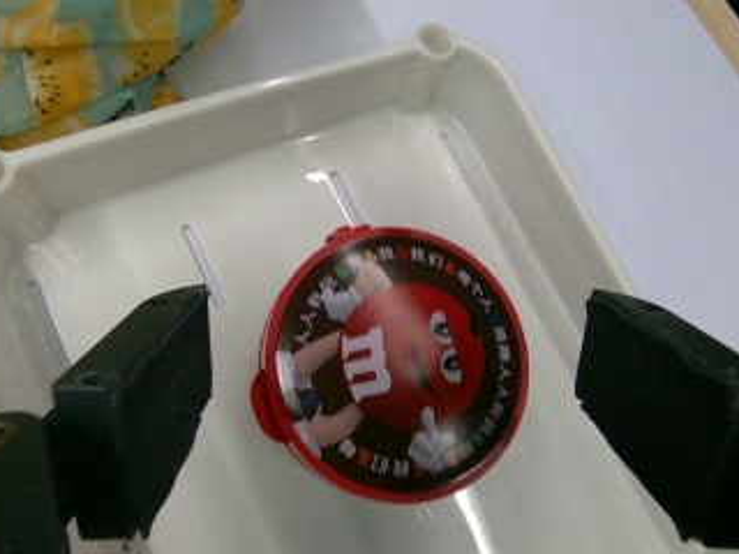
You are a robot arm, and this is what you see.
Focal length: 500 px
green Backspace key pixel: not in the image
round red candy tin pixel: (389, 365)
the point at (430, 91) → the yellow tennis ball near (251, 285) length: no yellow tennis ball visible
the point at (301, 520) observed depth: 17.2 centimetres
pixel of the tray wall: (204, 114)
